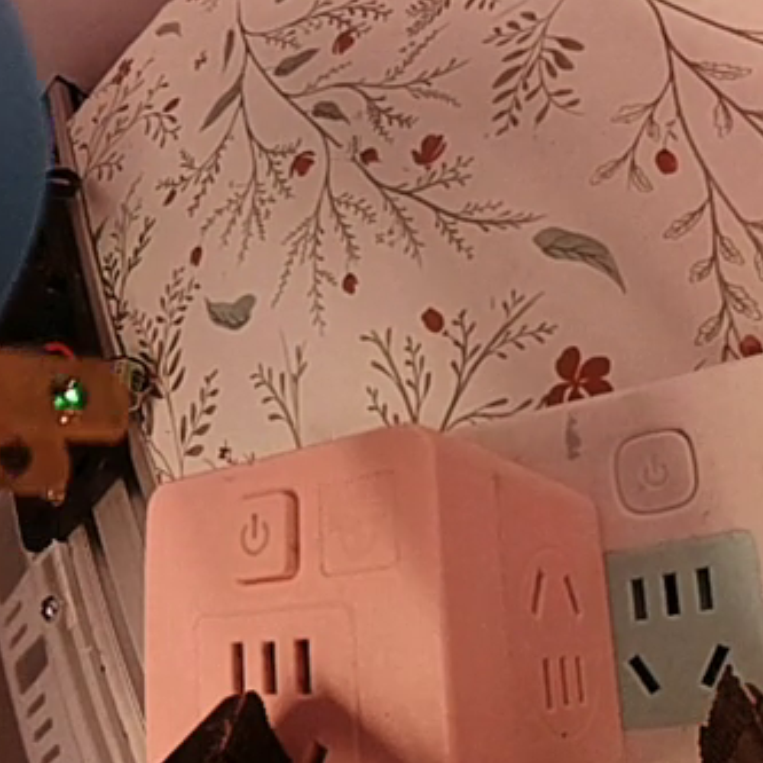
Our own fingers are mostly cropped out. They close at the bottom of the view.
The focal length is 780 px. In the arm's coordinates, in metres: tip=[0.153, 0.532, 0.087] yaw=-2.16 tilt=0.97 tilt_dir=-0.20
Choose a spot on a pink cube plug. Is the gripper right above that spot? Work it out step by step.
Pink cube plug: at (388, 638)
Where the gripper would land: (490, 732)
Error right in the image: about -0.007 m
Error up in the image: about 0.012 m
Image right, in the arm's axes = (cos(yaw), sin(yaw)) = (cos(-2.16), sin(-2.16)) = (-0.556, -0.831)
Image up, in the arm's axes = (-sin(yaw), cos(yaw)) = (0.831, -0.556)
Move = error right * image right + error up * image up = -0.007 * (-0.556, -0.831) + 0.012 * (0.831, -0.556) = (0.014, -0.001) m
Goal = tip + move = (0.153, 0.532) + (0.014, -0.001) = (0.167, 0.531) m
Length of the move = sqrt(0.014^2 + (-0.001)^2) = 0.014 m
Lined up (within 0.02 m)? 0.014 < 0.02, so yes
